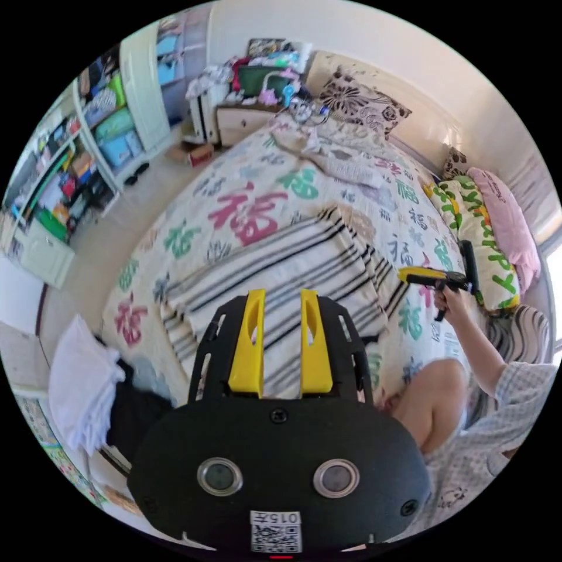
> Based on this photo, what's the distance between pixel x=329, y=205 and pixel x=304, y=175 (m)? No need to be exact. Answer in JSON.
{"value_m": 0.14}
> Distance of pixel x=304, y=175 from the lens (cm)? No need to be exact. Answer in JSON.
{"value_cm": 47}
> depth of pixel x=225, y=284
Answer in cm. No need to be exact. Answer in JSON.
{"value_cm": 34}
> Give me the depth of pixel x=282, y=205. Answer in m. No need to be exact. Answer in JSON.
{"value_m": 0.42}
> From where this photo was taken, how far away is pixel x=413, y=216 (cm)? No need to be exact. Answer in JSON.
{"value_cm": 51}
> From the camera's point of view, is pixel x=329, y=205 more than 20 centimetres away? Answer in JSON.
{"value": true}
